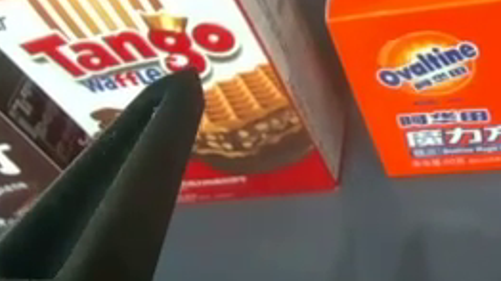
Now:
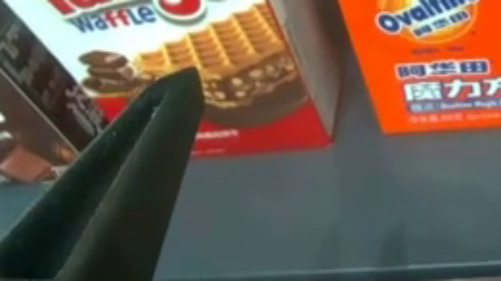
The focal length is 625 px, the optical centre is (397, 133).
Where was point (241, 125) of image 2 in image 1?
[249, 172]
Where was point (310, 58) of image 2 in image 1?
[314, 106]
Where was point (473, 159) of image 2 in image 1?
[475, 202]
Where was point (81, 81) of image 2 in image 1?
[93, 135]
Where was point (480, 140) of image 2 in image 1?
[483, 183]
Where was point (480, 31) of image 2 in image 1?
[479, 84]
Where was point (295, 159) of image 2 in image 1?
[302, 203]
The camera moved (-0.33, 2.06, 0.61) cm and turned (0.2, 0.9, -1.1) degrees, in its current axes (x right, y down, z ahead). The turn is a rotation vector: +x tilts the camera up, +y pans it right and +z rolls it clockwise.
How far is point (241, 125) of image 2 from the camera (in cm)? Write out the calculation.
In image 1: (249, 172)
Lens distortion: small
With the camera's turn undone = (249, 172) rotated by (-0.2, -0.9, 1.1) degrees = (238, 171)
Shift in y = 171 - 125 = 46 px
Pixels from centre = 171 - 133 = 38 px
Depth = (focal length × move down - pixels from centre × move ahead) / shift = (625 × 2.06 - 38 × 0.61) / 46 = (1287.5 - 23.18) / 46 = 1264.32 / 46 = 27.5 cm
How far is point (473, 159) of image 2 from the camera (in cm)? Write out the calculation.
In image 1: (475, 202)
Lens distortion: small
With the camera's turn undone = (475, 202) rotated by (-0.2, -0.9, 1.1) degrees = (464, 205)
Shift in y = 205 - 159 = 46 px
Pixels from centre = 205 - 133 = 72 px
Depth = (focal length × move down - pixels from centre × move ahead) / shift = (625 × 2.06 - 72 × 0.61) / 46 = (1287.5 - 43.92) / 46 = 1243.58 / 46 = 27.0 cm
